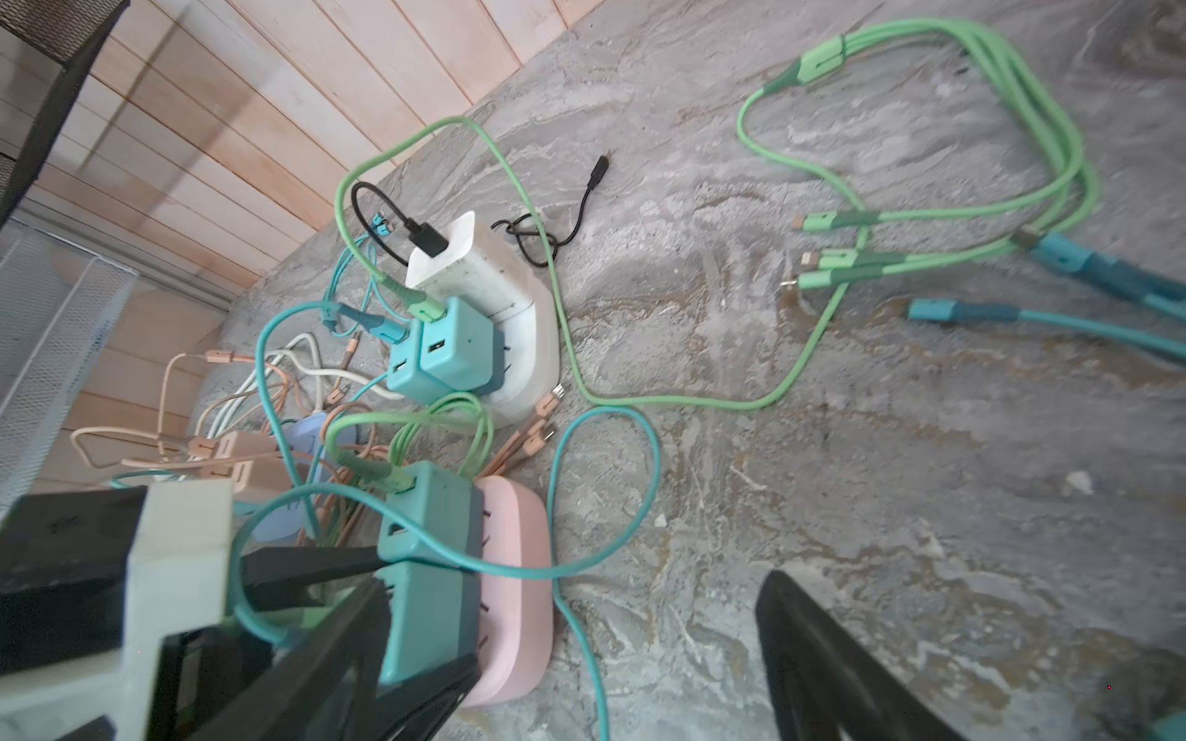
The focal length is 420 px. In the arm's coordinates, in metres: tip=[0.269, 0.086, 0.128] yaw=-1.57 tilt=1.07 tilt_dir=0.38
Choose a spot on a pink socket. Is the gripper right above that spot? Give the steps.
Pink socket: at (524, 630)
Spot straight below the gripper: (709, 596)
Error right in the image ≈ -0.076 m
Error up in the image ≈ -0.012 m
Image right, in the arm's axes = (cos(yaw), sin(yaw)) = (cos(-1.57), sin(-1.57)) = (0.001, -1.000)
Image up, in the arm's axes = (-sin(yaw), cos(yaw)) = (1.000, 0.001)
Move = error right × image right + error up × image up = -0.076 × (0.001, -1.000) + (-0.012) × (1.000, 0.001) = (-0.012, 0.076) m
New position = tip + move = (0.269, 0.086) + (-0.012, 0.076) = (0.257, 0.162) m
Length of the move = √((-0.012)² + 0.076²) = 0.077 m
Lined up (within 0.02 m)? 0.077 ≥ 0.02, so no
